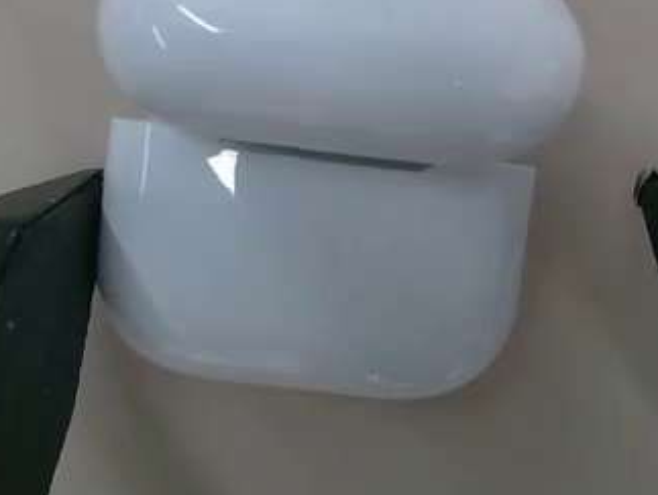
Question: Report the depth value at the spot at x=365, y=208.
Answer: 0.087 m.

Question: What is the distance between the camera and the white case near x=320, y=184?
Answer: 0.086 m.

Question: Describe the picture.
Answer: A glossy white case with its lid open lies on a plain beige-grey surface, with dark gripper fingers at the left and right edges.

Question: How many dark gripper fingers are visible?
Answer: Two

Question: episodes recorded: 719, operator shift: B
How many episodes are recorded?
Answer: 719 episodes have been recorded.

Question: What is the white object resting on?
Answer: A plain beige-grey surface

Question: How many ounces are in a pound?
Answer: There are 16 ounces in a pound.

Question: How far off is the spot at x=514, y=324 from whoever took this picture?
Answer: 0.097 m.

